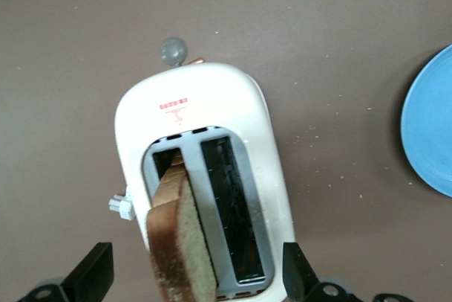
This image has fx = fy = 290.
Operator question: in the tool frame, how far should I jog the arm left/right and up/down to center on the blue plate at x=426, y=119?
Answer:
10.4 inches right, 2.8 inches up
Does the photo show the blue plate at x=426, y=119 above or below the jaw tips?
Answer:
Above
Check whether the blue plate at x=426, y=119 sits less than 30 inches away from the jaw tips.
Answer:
Yep
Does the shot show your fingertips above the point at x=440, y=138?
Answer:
Nope
